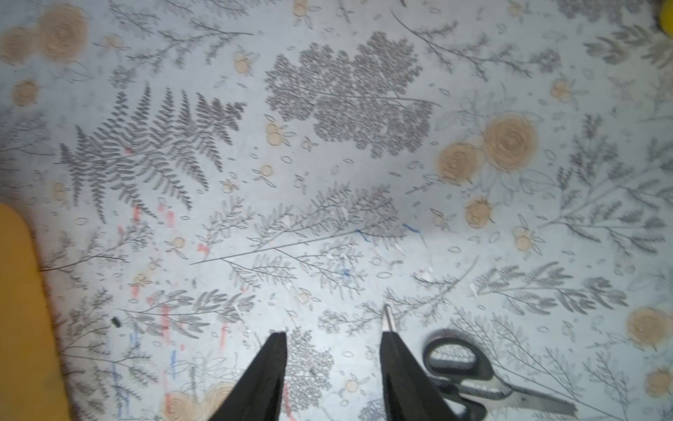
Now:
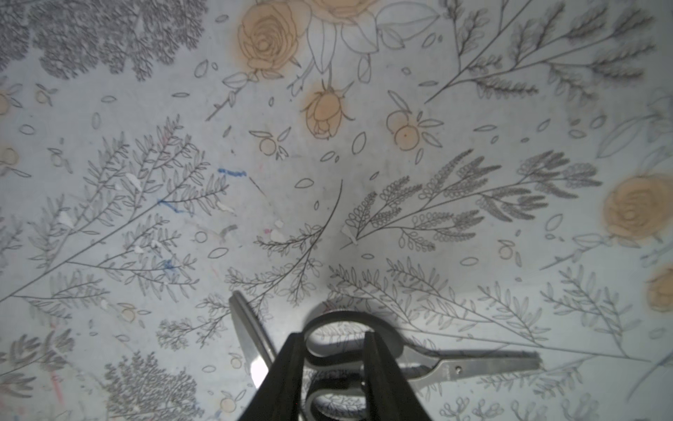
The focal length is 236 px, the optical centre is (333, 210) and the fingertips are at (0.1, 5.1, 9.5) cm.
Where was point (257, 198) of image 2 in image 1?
[421, 249]
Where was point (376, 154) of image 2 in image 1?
[503, 247]
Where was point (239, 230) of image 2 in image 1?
[403, 265]
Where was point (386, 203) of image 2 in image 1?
[501, 277]
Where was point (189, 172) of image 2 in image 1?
[383, 219]
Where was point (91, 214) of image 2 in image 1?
[306, 223]
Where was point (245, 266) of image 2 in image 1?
[399, 289]
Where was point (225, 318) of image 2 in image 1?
[373, 320]
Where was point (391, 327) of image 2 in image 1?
[487, 359]
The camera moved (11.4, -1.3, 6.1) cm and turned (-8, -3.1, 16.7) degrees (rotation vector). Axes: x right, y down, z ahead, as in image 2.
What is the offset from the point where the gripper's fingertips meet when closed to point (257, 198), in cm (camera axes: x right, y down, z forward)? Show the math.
In image 1: (421, 249)
Lens distortion: small
Without the rotation = (421, 249) rotated by (8, 3.1, -16.7) degrees = (438, 188)
Disparity in x = 438 - 257 = 181 px
Pixels from centre = 438 - 333 = 105 px
Depth = (focal length * move right - pixels from centre * move ahead) / disparity = (236 * 11.4 - 105 * 6.1) / 181 = (2690.4 - 640.5) / 181 = 2049.9 / 181 = 11.3 cm
Right of the camera = (x - centre x) * depth / focal length = (257 - 333) * 11.3 / 236 = -3.6 cm
Down from the camera = (y - centre y) * depth / focal length = (198 - 210) * 11.3 / 236 = -0.6 cm
From the fingertips = (right, down, depth) - fingertips = (-3.6, -0.6, 11.3) - (0.1, 5.1, 9.5) = (-3.7, -5.7, 1.8) cm
Between the fingers? no
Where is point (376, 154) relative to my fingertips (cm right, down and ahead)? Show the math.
In image 1: (503, 247)
Lens distortion: small
Without the rotation = (503, 247) rotated by (8, 3.1, -16.7) degrees = (522, 161)
Disparity in x = 522 - 376 = 146 px
Pixels from centre = 522 - 333 = 189 px
Depth = (focal length * move right - pixels from centre * move ahead) / disparity = (236 * 11.4 - 189 * 6.1) / 146 = (2690.4 - 1152.9) / 146 = 1537.5 / 146 = 10.5 cm
Right of the camera ~ 2.0 cm
Down from the camera ~ -2.3 cm
From the fingertips = (right, down, depth) - fingertips = (2.0, -2.3, 10.5) - (0.1, 5.1, 9.5) = (1.9, -7.4, 1.0) cm
Between the fingers? no
